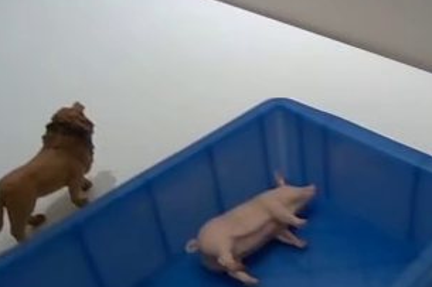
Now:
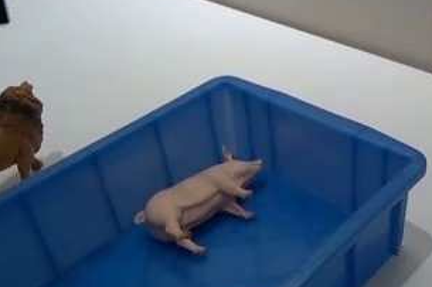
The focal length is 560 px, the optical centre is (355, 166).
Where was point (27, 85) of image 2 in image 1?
[79, 106]
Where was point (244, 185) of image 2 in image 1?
[297, 213]
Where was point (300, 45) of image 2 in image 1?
[349, 61]
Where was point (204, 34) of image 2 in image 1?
[251, 48]
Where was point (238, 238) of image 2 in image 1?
[291, 268]
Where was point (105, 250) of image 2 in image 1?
[156, 279]
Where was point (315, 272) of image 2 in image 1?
out of view
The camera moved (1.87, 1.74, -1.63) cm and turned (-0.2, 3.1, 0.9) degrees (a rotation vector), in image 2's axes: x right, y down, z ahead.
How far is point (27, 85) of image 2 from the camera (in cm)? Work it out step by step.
Match in image 1: (79, 106)
Lens distortion: small
With the camera's turn undone = (79, 106) rotated by (0.2, -3.1, -0.9) degrees = (39, 107)
Disparity in y = 107 - 85 = 22 px
Pixels from centre = 107 - 166 = -59 px
Depth = (focal length * move down - pixels from centre * move ahead) / disparity = (560 * 1.74 - (-59) * (-1.63)) / 22 = (974.4 - 96.17) / 22 = 878.23 / 22 = 39.9 cm
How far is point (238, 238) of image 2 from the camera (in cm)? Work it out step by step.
Match in image 1: (291, 268)
Lens distortion: small
With the camera's turn undone = (291, 268) rotated by (0.2, -3.1, -0.9) degrees = (262, 268)
Disparity in y = 268 - 238 = 30 px
Pixels from centre = 268 - 166 = 102 px
Depth = (focal length * move down - pixels from centre * move ahead) / disparity = (560 * 1.74 - 102 * (-1.63)) / 30 = (974.4 - (-166.26)) / 30 = 1140.66 / 30 = 38.0 cm
